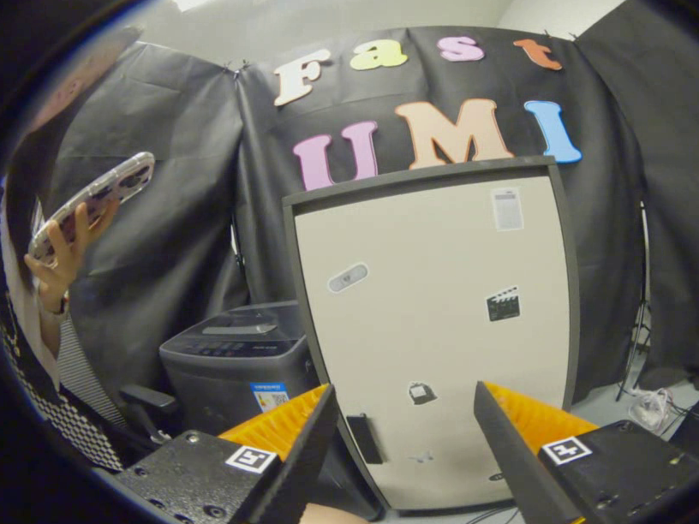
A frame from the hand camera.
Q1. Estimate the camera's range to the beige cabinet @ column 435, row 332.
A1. 10.5 in

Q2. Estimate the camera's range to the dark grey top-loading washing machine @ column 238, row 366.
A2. 15.0 in

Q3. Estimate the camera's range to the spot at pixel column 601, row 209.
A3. 24.0 in

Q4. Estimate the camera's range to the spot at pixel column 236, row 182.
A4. 39.9 in

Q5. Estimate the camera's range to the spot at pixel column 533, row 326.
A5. 9.3 in

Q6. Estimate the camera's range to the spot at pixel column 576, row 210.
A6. 25.3 in

